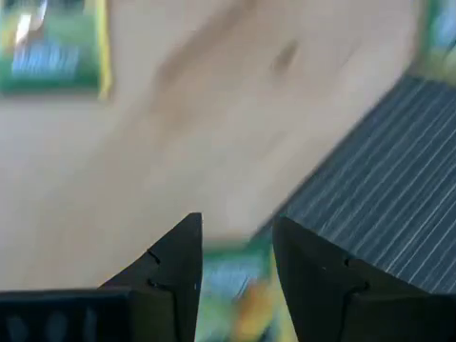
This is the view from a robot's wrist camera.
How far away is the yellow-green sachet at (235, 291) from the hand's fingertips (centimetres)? 6.9
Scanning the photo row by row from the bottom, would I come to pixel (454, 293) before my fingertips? yes
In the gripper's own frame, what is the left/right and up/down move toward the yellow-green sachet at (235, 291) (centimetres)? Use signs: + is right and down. (0.1, 5.9)
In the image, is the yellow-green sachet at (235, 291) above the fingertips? no
